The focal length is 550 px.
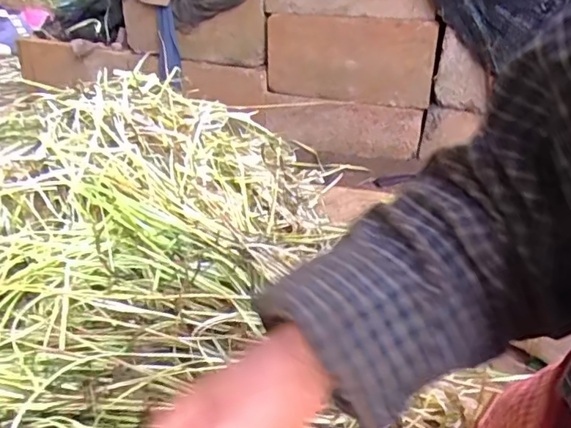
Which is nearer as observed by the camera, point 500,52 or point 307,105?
point 500,52

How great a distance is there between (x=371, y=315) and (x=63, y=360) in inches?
20.72

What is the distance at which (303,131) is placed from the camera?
4.573 feet

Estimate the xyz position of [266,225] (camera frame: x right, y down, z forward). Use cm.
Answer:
(-3.3, 1.9, 94.1)

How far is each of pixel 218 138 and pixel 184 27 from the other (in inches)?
21.57

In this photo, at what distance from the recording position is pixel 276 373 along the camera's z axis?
270 millimetres

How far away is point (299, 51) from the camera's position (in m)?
1.29

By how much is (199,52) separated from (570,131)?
131.5cm

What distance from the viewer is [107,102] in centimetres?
88.6

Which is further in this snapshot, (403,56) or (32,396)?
(403,56)

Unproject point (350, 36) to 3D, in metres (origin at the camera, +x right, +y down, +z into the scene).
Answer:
(0.146, -0.401, 1.251)

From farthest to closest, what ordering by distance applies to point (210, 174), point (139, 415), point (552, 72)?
point (210, 174)
point (139, 415)
point (552, 72)

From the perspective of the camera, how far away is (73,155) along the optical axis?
0.81m

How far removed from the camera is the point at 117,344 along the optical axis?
703mm

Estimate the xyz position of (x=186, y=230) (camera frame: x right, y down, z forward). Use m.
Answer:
(-0.136, 0.023, 0.753)

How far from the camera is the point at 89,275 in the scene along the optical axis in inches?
28.86

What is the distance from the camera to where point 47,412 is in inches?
24.40

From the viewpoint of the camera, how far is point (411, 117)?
1.27m

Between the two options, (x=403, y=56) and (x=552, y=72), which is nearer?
(x=552, y=72)

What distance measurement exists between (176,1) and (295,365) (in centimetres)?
129.4

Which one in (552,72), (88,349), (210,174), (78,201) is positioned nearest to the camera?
(552,72)

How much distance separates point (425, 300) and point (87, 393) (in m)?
0.49

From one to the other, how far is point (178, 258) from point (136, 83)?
0.42m
